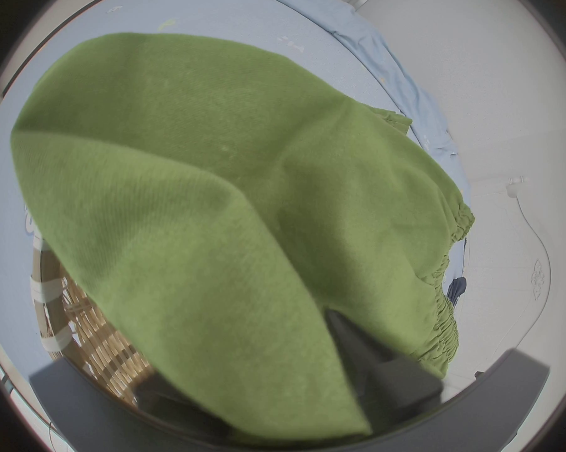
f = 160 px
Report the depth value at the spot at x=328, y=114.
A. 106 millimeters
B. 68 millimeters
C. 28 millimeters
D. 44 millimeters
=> B
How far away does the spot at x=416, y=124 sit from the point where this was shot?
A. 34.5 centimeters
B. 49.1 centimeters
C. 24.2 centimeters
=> A
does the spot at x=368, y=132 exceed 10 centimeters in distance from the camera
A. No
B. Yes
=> A
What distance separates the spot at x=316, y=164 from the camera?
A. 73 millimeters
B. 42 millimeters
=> A
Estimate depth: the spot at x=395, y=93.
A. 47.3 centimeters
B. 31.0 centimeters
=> B
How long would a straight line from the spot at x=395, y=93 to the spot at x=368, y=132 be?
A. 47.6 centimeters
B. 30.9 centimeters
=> A
